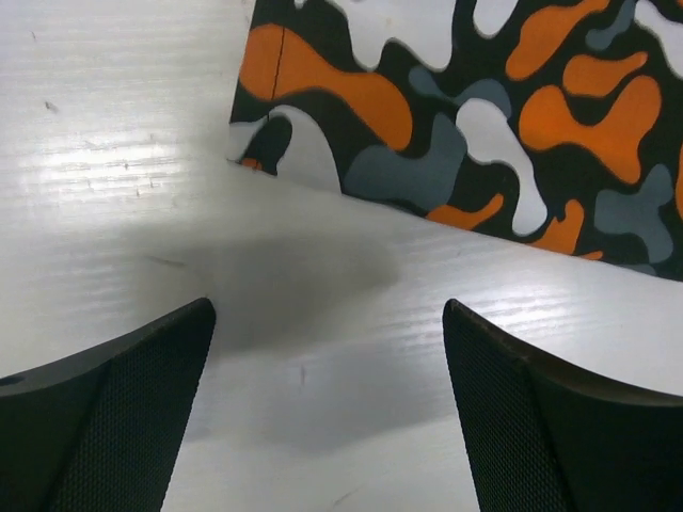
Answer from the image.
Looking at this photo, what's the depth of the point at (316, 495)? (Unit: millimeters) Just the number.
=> 166
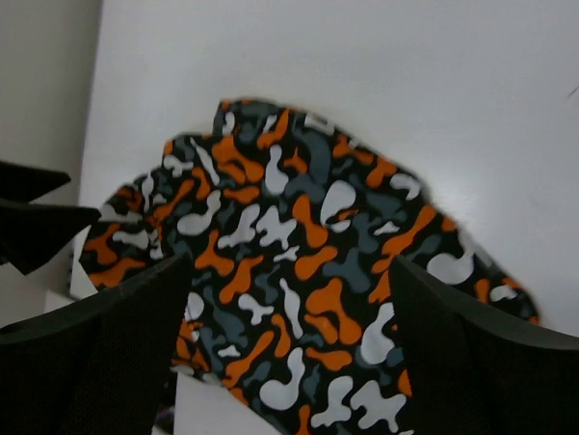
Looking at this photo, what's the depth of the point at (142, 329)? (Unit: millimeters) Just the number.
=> 105
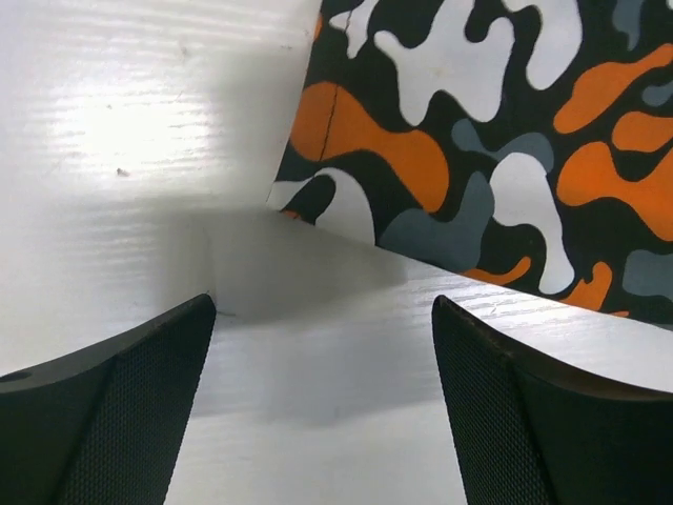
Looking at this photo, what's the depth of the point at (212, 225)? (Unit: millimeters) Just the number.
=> 141
